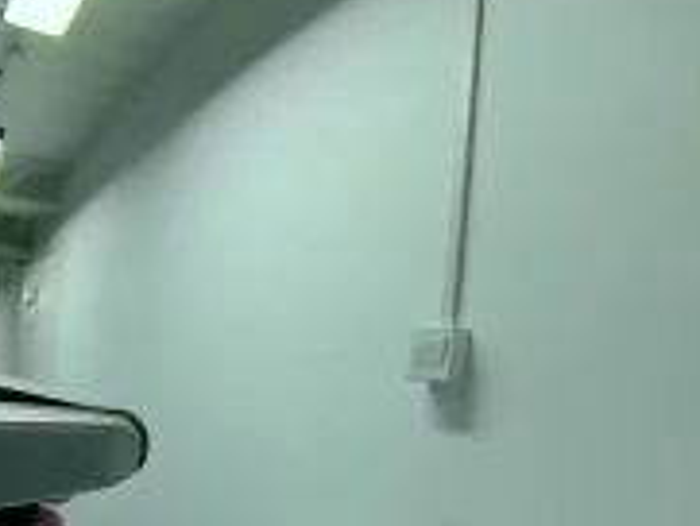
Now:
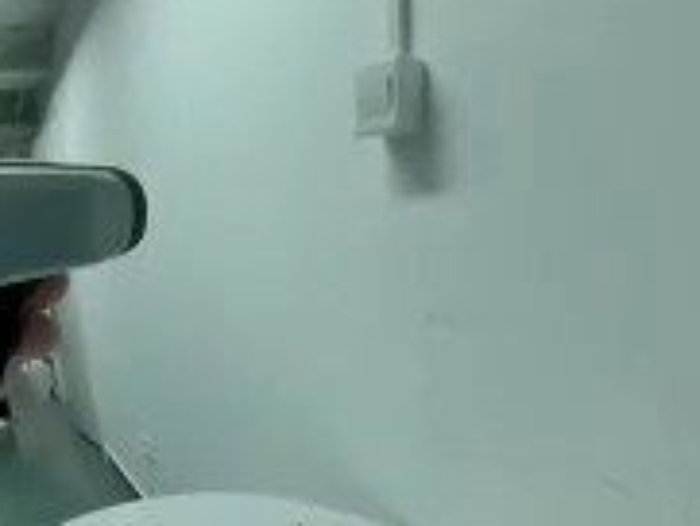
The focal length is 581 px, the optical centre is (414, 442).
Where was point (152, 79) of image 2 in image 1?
[186, 259]
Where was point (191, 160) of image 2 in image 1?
[223, 357]
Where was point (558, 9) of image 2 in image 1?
[585, 321]
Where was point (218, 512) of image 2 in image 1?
out of view
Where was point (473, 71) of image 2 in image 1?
[512, 337]
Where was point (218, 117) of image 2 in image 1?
[257, 317]
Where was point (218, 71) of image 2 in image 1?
[263, 277]
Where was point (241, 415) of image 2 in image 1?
out of view
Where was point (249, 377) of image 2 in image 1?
out of view
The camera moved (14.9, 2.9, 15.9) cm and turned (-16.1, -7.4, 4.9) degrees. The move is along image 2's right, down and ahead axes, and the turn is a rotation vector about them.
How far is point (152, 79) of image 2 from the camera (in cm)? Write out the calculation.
In image 1: (186, 259)
Lens distortion: too large to triangulate
Estimated depth ≈ 125.0 cm
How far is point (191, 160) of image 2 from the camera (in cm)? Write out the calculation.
In image 1: (223, 357)
Lens distortion: too large to triangulate
Estimated depth ≈ 114.3 cm
